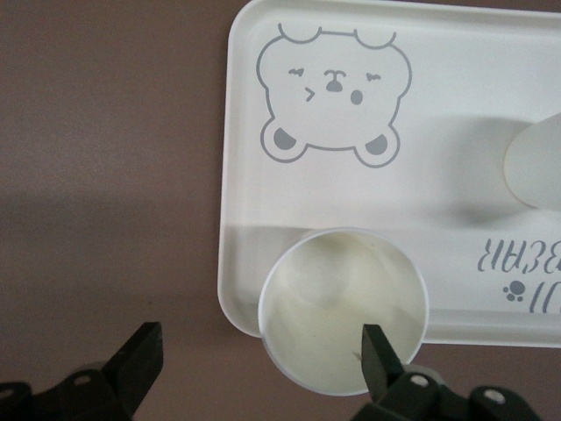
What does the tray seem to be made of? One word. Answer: Plastic
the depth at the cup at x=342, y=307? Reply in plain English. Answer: Depth: 23.3 cm.
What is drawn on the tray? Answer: It has a grey line drawing of a winking bear's face, which appears upside down, along with some lettering and a paw print.
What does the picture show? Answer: A robot gripper's black fingers are near a white cup at the edge of a white tray on a brown surface, with another white object lying on the tray at the right.
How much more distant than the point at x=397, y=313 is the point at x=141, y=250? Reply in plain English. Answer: The point at x=141, y=250 sits 5.4 cm further back.
